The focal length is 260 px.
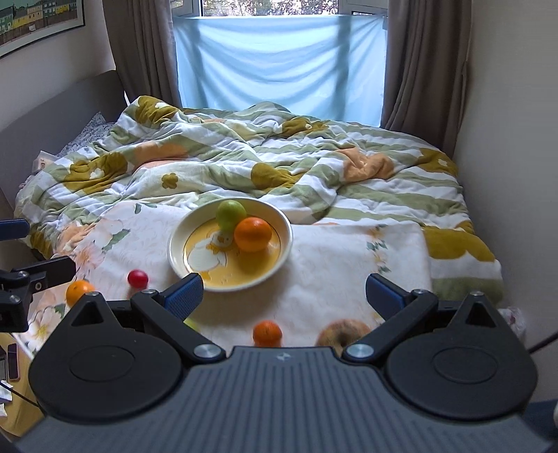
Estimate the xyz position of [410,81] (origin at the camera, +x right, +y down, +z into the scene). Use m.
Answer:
(0.629, -0.667, 1.043)

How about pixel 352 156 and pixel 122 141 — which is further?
pixel 122 141

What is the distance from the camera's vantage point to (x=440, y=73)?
3.182ft

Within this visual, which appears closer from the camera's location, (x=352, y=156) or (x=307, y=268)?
(x=307, y=268)

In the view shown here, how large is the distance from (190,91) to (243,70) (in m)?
0.396

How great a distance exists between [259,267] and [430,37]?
4.192 feet

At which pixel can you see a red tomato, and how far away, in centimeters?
(138, 278), 34.2 centimeters

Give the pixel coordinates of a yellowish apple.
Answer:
(344, 332)

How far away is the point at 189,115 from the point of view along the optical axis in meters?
1.132

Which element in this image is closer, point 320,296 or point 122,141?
point 320,296

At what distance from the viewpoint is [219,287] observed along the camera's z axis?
1.049ft

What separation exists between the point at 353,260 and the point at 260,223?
0.154m

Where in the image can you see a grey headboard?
(52, 111)

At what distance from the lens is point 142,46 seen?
1.141m

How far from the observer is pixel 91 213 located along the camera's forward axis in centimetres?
76.7

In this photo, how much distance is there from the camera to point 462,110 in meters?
0.970

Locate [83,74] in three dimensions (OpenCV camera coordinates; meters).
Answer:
(-1.230, -0.879, 1.063)

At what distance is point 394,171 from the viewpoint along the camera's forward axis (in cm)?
88.3

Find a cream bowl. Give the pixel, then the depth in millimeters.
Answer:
(178, 244), 393 millimeters

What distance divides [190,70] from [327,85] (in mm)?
880

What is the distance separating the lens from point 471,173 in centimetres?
92.7

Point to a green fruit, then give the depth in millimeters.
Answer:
(230, 214), 407 millimeters
